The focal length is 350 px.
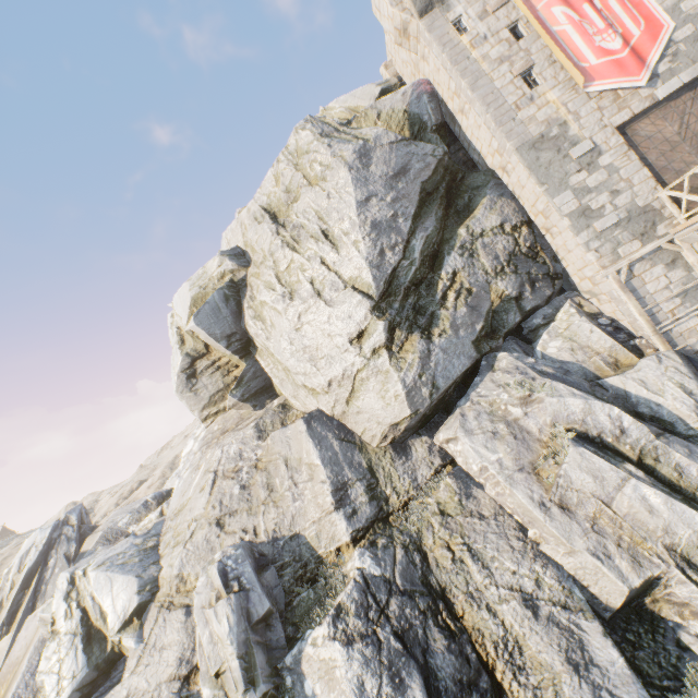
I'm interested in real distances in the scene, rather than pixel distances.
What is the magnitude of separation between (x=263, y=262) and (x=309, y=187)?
414 centimetres

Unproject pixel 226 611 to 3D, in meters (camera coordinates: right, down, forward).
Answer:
(-3.38, 7.22, 9.61)

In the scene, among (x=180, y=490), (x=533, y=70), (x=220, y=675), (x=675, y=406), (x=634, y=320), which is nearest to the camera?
(x=220, y=675)

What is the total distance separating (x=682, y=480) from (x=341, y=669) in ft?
32.1

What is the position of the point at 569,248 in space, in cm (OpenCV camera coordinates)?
(807, -369, 1276)

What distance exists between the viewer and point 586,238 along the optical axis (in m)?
12.0

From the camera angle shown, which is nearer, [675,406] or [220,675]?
[220,675]

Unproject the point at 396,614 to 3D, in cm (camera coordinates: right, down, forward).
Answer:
(126, 703, 923)

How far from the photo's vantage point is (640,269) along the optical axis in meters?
11.6

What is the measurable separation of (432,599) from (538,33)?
18.9 meters

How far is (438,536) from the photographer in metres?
10.6

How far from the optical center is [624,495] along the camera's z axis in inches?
351

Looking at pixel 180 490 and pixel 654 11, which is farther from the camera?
pixel 180 490

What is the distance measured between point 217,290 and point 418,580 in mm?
14949

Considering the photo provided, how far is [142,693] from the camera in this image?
10.4 metres

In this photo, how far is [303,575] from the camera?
36.2 ft

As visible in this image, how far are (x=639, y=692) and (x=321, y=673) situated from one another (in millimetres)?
7047

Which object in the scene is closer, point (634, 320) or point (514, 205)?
point (634, 320)

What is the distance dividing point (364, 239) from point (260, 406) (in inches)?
384

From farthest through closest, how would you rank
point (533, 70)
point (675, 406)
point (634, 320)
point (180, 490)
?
point (180, 490)
point (533, 70)
point (634, 320)
point (675, 406)

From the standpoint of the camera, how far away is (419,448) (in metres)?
12.7

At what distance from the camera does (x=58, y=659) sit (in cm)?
1201

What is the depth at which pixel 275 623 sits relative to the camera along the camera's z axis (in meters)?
10.0
